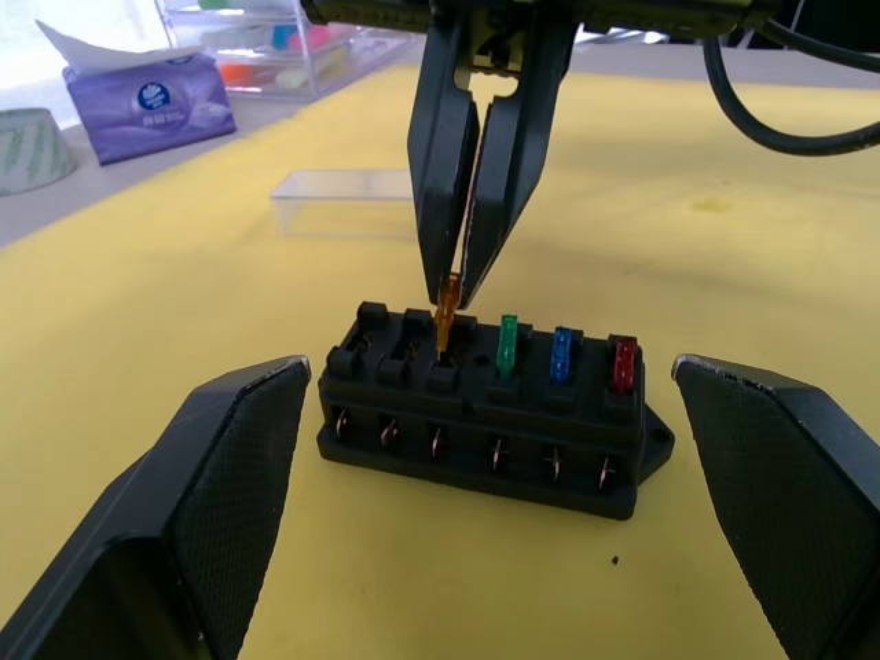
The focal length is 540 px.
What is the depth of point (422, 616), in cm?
12.9
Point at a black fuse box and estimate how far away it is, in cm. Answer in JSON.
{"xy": [572, 443], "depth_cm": 14.3}
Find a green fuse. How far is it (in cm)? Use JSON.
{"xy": [505, 360], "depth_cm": 15.0}
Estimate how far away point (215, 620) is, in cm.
6.5
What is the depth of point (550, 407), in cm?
14.4
